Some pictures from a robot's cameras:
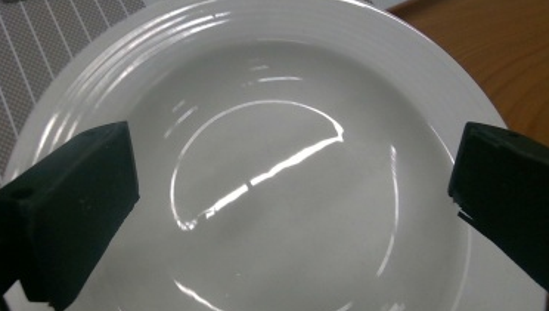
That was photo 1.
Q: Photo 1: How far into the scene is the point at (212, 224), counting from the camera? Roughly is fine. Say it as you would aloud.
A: Fourteen centimetres
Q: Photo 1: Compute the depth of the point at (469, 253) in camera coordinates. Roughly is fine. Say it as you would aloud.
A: Thirteen centimetres
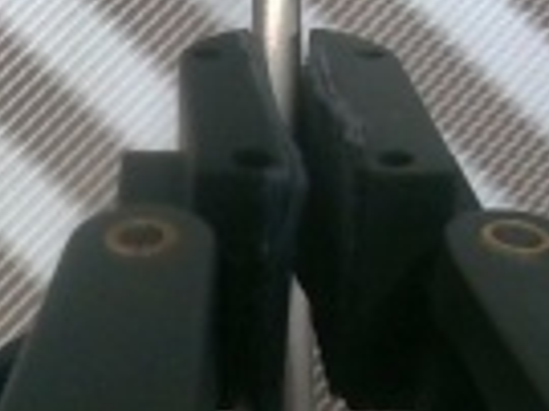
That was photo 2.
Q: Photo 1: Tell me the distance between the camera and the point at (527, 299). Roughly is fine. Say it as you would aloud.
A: Twelve centimetres
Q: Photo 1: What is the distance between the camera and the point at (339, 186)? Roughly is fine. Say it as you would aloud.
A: Sixteen centimetres
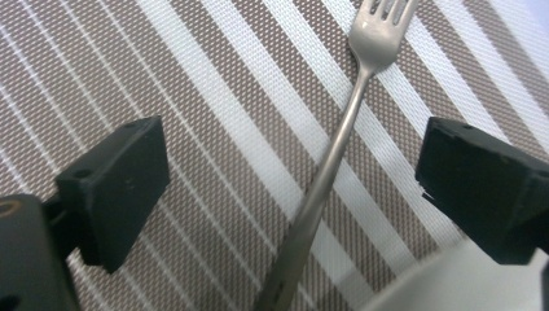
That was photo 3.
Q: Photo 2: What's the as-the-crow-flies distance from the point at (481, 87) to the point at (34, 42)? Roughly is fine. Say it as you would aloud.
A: Six centimetres
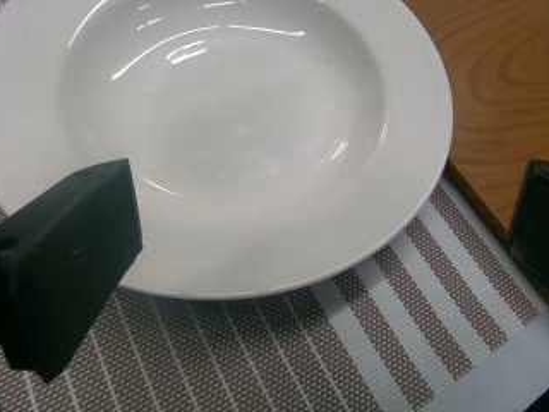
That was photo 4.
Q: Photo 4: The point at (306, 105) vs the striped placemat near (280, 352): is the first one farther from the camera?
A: Yes
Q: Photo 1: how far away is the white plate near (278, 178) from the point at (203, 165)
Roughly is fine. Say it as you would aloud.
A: Four centimetres
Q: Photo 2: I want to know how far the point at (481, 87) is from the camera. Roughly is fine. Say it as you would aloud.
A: Thirteen centimetres
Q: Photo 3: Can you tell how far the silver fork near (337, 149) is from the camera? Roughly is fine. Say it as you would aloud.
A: Eleven centimetres
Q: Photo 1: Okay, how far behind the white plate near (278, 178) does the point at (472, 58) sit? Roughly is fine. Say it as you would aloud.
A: Five centimetres
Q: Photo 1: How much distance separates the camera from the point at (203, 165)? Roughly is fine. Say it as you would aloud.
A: Fifteen centimetres
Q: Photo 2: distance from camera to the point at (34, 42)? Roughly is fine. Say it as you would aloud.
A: Twelve centimetres
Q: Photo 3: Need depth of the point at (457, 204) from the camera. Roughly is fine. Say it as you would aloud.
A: Eight centimetres
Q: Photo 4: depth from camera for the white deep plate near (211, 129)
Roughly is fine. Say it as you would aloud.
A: Nineteen centimetres
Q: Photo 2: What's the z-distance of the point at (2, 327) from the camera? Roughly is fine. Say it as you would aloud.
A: Twelve centimetres
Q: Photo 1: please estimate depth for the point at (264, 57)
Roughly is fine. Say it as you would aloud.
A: Seventeen centimetres
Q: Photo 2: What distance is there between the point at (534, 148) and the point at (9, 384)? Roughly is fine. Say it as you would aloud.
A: Nine centimetres
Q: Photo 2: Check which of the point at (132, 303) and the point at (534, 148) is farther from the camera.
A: The point at (534, 148)
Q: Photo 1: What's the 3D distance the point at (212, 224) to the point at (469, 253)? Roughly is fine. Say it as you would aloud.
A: Eleven centimetres
